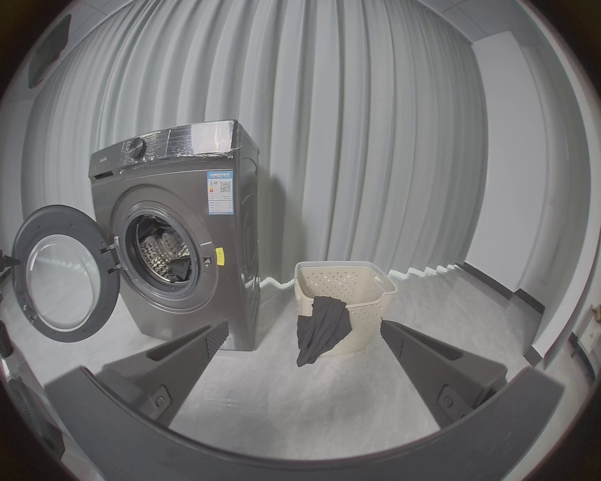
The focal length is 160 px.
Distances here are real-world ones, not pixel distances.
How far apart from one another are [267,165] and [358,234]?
74.5cm

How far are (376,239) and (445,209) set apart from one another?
0.731 m

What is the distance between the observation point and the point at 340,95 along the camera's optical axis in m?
0.737

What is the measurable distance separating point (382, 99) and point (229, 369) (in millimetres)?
1661

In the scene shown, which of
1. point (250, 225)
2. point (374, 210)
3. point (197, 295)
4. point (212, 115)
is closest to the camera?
point (197, 295)

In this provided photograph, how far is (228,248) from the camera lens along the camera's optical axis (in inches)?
17.00

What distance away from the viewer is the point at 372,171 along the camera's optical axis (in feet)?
3.131

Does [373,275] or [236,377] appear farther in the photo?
[373,275]

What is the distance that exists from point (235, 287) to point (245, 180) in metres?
0.331

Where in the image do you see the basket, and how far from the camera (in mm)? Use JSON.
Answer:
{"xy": [369, 281], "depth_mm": 740}

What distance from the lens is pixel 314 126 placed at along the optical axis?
841 millimetres

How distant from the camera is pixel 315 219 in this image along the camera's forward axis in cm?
102.5

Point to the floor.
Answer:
[281,401]

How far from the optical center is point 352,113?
2.611 ft

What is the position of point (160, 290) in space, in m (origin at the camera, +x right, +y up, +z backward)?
(-0.522, -0.185, -0.471)

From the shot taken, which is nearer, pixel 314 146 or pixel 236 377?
pixel 236 377

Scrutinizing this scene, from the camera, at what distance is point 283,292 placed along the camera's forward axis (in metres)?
1.050

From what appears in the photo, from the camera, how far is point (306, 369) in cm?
56.5

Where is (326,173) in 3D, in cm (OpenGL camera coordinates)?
(15.2, 39.4, -90.9)
